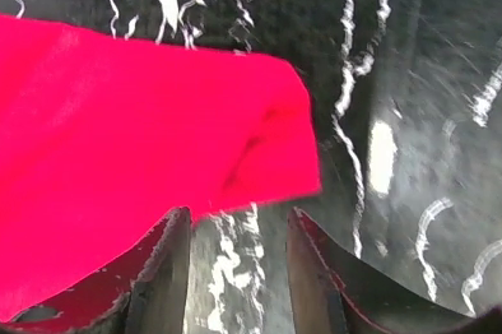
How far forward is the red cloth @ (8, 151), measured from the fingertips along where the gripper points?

Roughly 2 inches ahead of the tips.

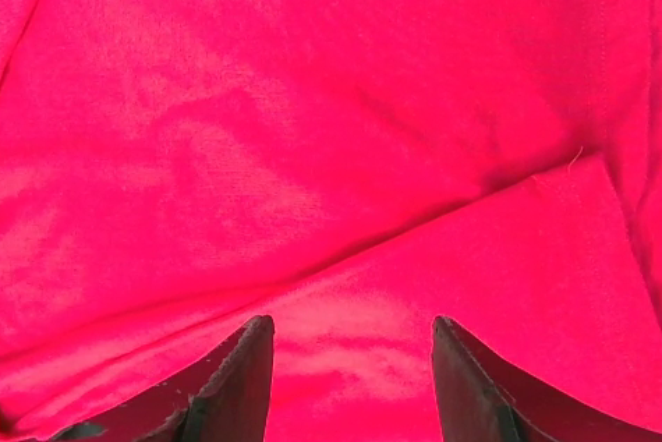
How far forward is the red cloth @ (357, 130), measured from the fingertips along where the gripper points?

Roughly 4 inches ahead of the tips.

